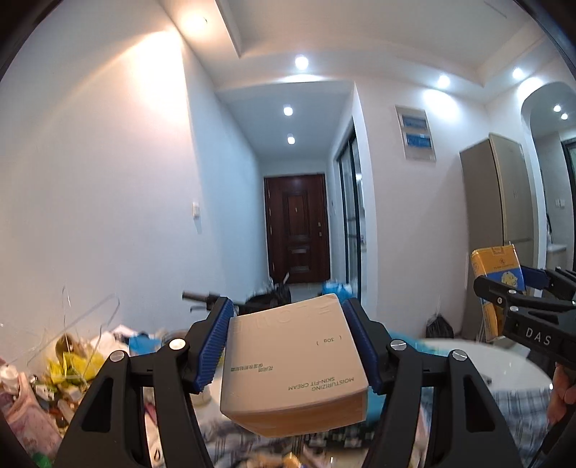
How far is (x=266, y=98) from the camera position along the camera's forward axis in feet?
6.07

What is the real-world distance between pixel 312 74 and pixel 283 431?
2080 mm

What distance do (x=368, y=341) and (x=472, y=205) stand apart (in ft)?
6.52

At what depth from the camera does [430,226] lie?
146.2cm

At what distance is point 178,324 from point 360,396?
1.23m

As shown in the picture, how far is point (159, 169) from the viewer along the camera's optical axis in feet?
3.10

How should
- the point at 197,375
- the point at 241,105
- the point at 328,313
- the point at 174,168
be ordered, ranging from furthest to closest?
the point at 241,105 → the point at 174,168 → the point at 328,313 → the point at 197,375

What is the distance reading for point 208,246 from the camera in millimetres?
1550

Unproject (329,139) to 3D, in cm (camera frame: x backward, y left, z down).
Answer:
(-297.3, -62.4, -153.1)

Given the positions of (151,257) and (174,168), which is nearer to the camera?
(151,257)

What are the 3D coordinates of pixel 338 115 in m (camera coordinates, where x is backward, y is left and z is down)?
(-2.201, -0.592, -1.471)

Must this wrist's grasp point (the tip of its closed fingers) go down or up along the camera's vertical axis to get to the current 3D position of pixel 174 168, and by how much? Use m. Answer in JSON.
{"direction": "up", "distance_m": 0.461}

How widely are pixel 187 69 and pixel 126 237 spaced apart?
3.932 ft

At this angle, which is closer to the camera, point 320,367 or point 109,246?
point 320,367

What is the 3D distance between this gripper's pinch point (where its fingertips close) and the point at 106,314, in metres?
0.81

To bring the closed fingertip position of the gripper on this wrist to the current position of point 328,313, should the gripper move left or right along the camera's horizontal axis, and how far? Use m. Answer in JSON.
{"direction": "right", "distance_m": 0.020}

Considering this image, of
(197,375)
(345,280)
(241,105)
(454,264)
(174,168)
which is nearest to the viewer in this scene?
(197,375)

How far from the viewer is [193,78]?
1.15 metres

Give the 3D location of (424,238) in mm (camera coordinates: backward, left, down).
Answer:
(-1473, -1069, -33)

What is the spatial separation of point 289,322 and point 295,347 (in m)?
0.02

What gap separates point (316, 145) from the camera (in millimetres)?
3239

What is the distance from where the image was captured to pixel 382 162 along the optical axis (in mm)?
1474

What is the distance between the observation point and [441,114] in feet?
4.50

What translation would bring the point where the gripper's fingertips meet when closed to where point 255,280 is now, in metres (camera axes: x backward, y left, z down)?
(-2.790, 0.424, 0.469)

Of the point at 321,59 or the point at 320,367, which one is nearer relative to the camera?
the point at 320,367

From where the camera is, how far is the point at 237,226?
2.31 meters

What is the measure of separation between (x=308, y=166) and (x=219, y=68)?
286.9cm
